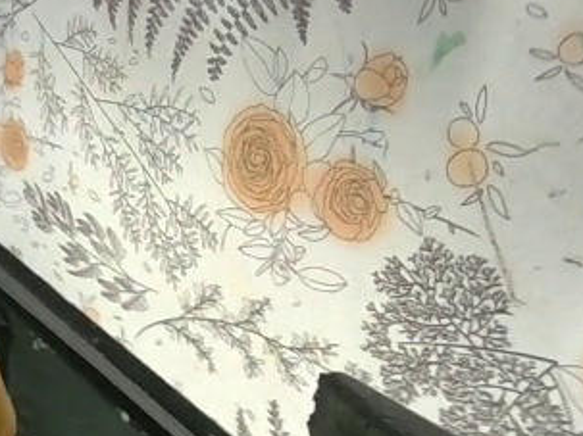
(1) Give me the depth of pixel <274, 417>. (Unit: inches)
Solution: Roughly 12.8 in from the viewpoint.
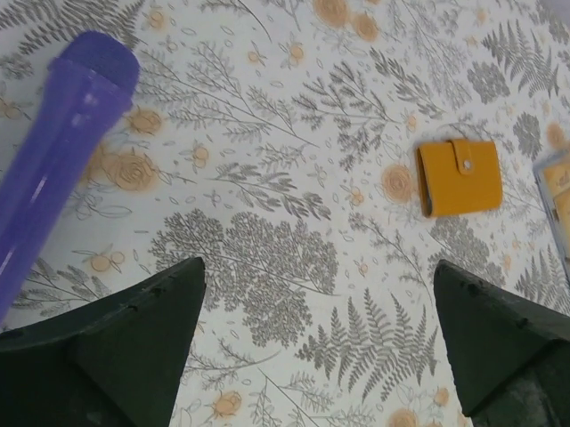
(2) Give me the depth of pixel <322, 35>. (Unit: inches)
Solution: Roughly 14.1 in from the viewpoint.
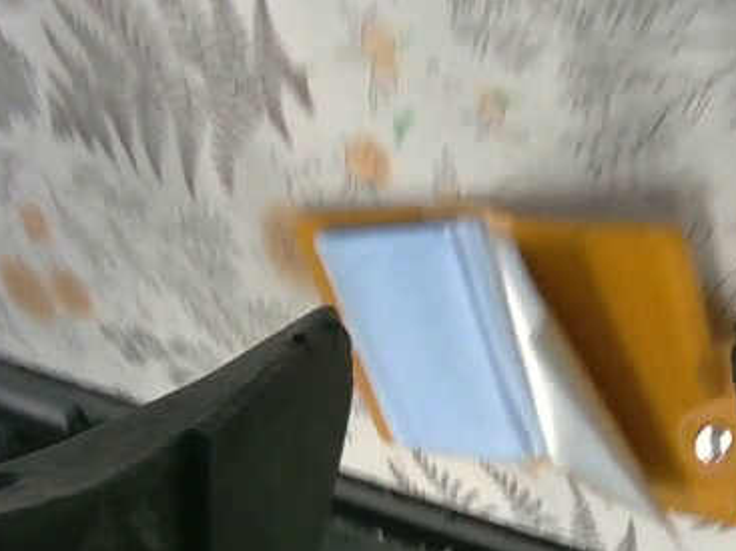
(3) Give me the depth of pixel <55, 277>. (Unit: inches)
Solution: Roughly 18.4 in from the viewpoint.
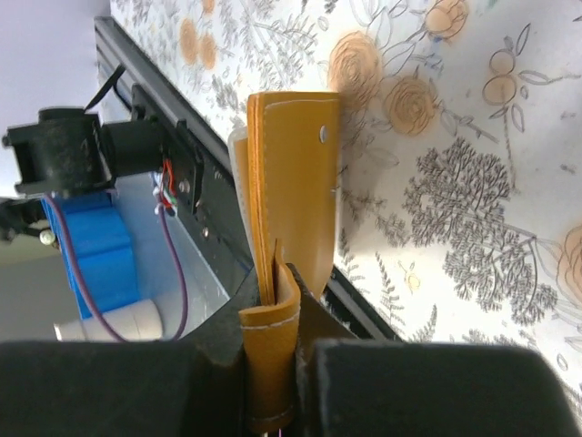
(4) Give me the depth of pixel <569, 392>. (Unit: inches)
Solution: Roughly 6.3 in from the viewpoint.
